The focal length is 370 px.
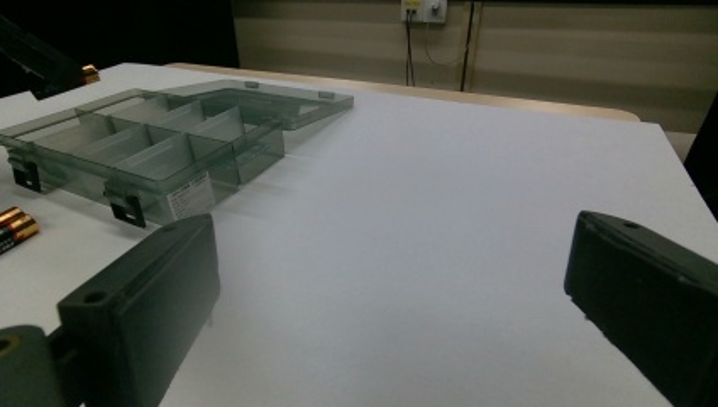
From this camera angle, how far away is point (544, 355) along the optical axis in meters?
0.17

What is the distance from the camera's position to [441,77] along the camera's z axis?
1520 mm

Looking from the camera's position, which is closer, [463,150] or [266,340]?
[266,340]

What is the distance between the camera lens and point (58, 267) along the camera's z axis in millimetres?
223

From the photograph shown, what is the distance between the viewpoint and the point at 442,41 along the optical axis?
4.748ft

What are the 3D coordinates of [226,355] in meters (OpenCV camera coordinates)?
(-0.062, 0.072, 0.172)

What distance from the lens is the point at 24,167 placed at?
28.0cm

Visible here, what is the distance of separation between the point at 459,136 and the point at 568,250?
169 mm

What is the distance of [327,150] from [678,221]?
27.0 centimetres

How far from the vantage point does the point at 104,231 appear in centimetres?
25.1

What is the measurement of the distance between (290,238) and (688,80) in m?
1.64

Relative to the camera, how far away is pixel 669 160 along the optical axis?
0.31 metres

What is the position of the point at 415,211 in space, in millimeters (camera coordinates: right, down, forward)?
(41, 6, 262)

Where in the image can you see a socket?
(419, 9)

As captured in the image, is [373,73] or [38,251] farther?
[373,73]

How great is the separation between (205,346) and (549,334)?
0.17 meters

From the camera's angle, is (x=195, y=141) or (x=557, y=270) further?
(x=195, y=141)

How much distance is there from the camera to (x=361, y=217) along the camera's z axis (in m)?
0.26
